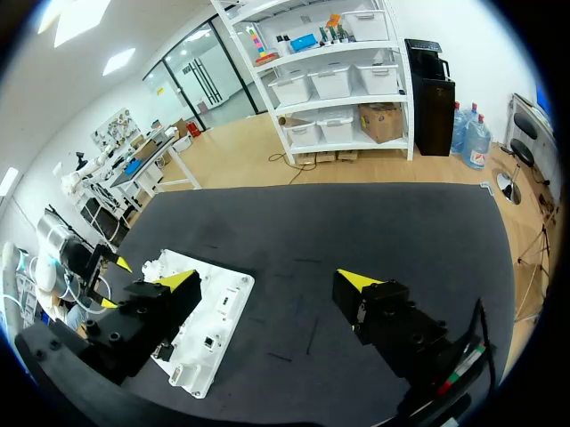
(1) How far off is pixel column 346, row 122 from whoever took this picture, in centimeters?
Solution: Close to 125.2 cm.
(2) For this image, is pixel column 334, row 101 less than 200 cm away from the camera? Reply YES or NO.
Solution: YES
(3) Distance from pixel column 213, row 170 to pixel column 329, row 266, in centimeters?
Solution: Straight line: 216.7 cm.
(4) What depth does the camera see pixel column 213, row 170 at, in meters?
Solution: Somewhere near 2.191 m.
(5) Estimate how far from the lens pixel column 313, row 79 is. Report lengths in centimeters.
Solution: Approximately 104.4 cm.
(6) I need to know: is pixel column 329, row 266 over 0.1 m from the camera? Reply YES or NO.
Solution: YES
